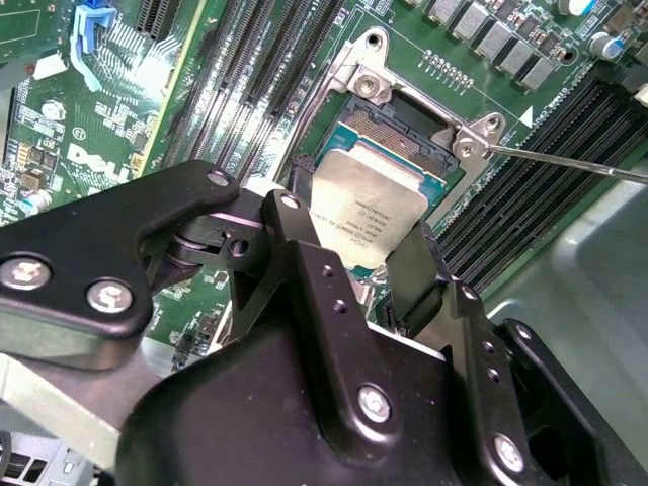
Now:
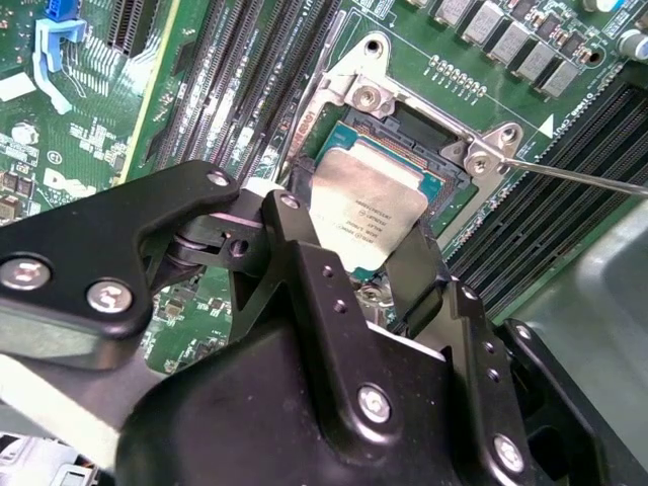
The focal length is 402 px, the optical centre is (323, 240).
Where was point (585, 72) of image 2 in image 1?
[560, 68]
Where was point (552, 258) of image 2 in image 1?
[530, 239]
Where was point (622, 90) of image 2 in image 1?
[592, 85]
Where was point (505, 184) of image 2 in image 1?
[489, 169]
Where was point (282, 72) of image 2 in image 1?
[292, 60]
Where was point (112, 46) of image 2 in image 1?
[141, 31]
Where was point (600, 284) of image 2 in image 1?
[574, 263]
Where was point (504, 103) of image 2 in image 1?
[489, 95]
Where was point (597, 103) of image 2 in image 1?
[571, 97]
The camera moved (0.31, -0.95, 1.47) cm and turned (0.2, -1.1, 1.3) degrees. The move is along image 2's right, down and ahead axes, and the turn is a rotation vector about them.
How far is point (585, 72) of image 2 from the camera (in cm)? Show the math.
Match in image 1: (560, 68)
Lens distortion: small
With the camera's turn undone = (560, 68) rotated by (-0.2, 1.1, -1.3) degrees = (566, 62)
Parallax in x = 566 − 585 = -19 px
Pixels from centre = 566 − 323 = 243 px
Depth = (focal length × move right − pixels from centre × move ahead) / parallax = (402 × 0.31 − 243 × 1.47) / (-19) = (124.62 − 357.21) / (-19) = -232.59 / (-19) = 12.2 cm
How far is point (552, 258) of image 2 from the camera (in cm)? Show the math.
Match in image 1: (530, 239)
Lens distortion: small
With the camera's turn undone = (530, 239) rotated by (-0.2, 1.1, -1.3) degrees = (540, 236)
Parallax in y = 236 − 258 = -22 px
Pixels from centre = 236 − 240 = -4 px
Depth = (focal length × move down − pixels from centre × move ahead) / parallax = (402 × (-0.95) − (-4) × 1.47) / (-22) = (-381.9 − (-5.88)) / (-22) = -376.02 / (-22) = 17.1 cm
